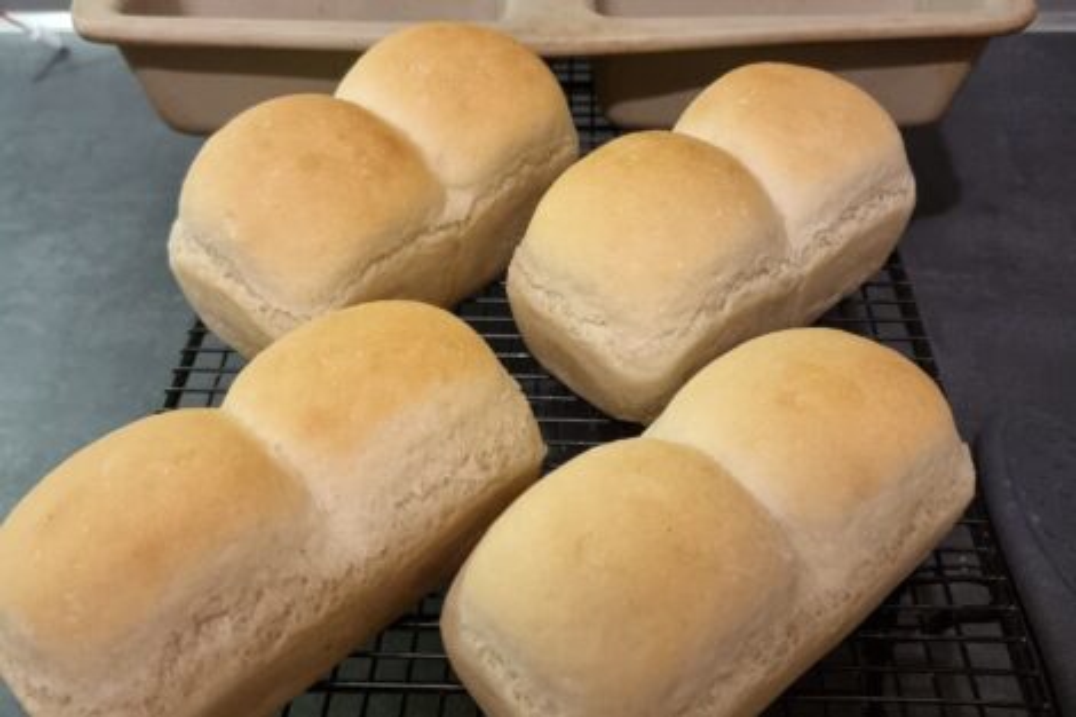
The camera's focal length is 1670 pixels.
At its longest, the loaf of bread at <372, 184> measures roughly 14.0 centimetres.
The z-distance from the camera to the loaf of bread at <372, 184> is 53.8 centimetres.
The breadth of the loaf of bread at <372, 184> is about 7.7 centimetres.
